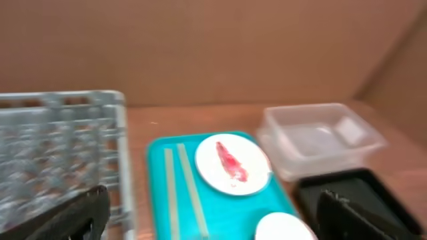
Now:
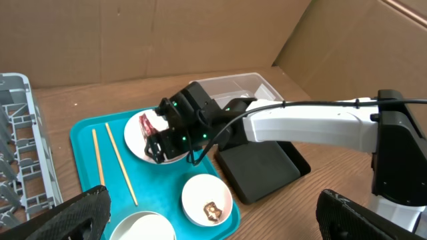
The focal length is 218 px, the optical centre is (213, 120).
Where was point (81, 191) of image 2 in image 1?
[149, 210]
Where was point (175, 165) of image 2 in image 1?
[249, 198]
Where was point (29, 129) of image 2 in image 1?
[114, 141]
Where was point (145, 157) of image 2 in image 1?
[216, 185]
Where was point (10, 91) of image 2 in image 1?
[103, 106]
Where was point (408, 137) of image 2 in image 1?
moved
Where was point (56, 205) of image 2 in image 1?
[131, 222]
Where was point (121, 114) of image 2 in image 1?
[193, 136]
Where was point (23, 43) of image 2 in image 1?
[120, 64]
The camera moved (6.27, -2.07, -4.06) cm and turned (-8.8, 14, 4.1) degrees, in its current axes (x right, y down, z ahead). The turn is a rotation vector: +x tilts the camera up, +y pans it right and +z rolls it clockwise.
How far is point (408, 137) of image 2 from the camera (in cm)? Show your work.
Same point in image 1: it moved, so can't triangulate
Depth by eye ≈ 23.8 cm
